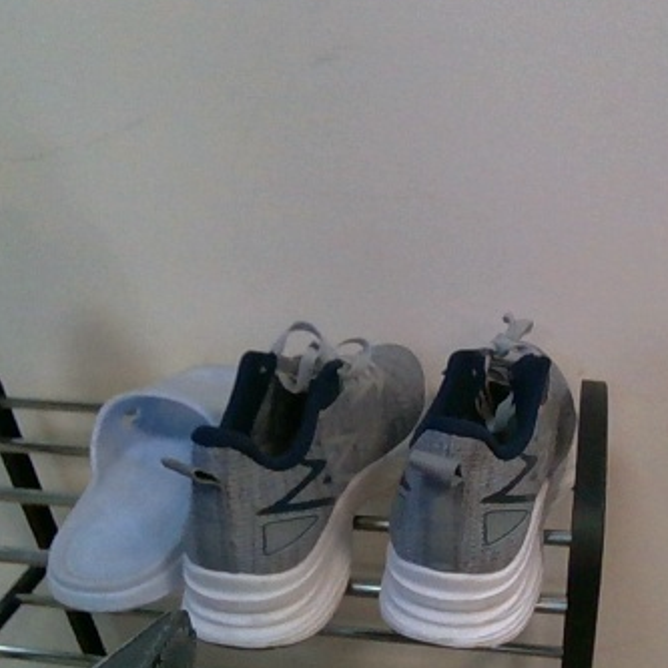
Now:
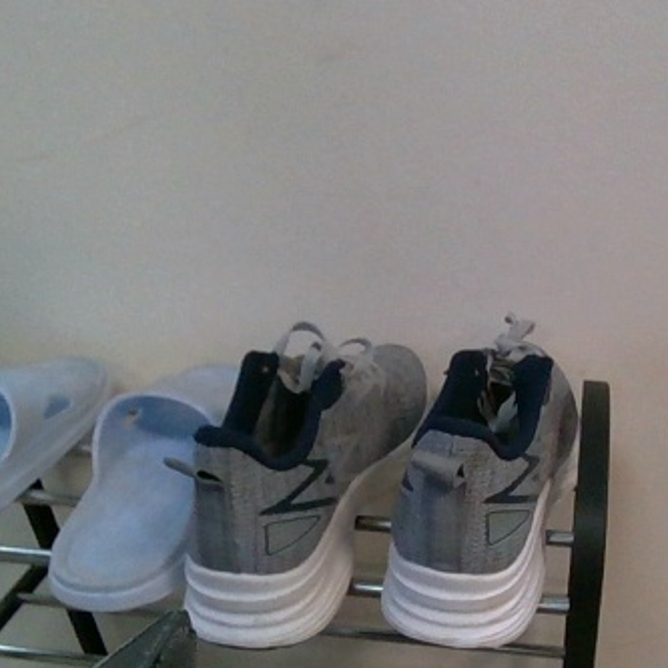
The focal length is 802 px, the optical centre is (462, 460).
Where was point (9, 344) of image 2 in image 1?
[7, 344]
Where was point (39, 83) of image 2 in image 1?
[36, 83]
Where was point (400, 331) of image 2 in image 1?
[398, 331]
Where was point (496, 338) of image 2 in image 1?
[494, 337]
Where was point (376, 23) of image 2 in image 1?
[373, 22]
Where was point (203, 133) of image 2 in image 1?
[201, 133]
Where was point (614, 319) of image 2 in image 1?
[612, 319]
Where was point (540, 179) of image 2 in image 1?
[538, 179]
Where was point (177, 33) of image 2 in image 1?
[175, 32]
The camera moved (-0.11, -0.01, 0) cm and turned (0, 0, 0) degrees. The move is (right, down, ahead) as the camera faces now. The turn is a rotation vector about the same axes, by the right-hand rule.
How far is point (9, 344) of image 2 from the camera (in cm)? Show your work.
Same point in image 1: (7, 344)
Lens distortion: small
Without the rotation = (7, 344) rotated by (0, 0, 0) degrees = (7, 344)
Parallax in x = 7 - 9 = -2 px, too small to triangulate
Estimated depth ≈ 65.0 cm
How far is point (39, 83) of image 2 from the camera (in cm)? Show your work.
Same point in image 1: (36, 83)
Lens distortion: small
Without the rotation = (36, 83) rotated by (0, 0, 0) degrees = (36, 83)
Parallax in x = 36 - 39 = -3 px, too small to triangulate
Estimated depth ≈ 54.1 cm
